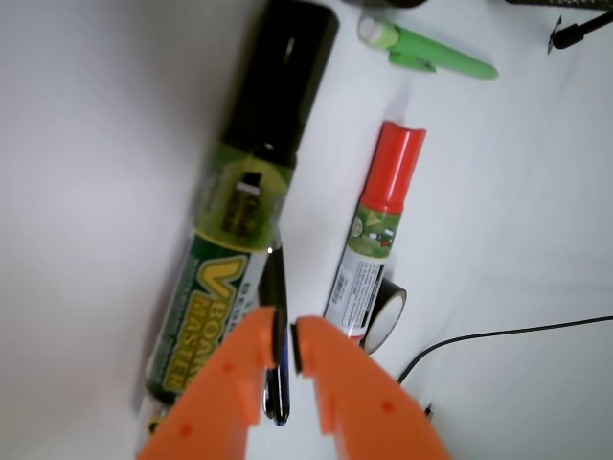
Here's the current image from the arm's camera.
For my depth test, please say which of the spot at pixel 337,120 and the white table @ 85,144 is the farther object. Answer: The spot at pixel 337,120.
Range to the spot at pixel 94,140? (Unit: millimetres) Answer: 62 mm.
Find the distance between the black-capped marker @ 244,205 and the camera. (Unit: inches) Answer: 2.9 in.
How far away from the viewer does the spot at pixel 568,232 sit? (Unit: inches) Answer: 19.7 in.
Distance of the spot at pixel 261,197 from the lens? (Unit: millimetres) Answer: 76 mm.
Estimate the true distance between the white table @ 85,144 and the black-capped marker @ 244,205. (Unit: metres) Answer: 0.032 m.
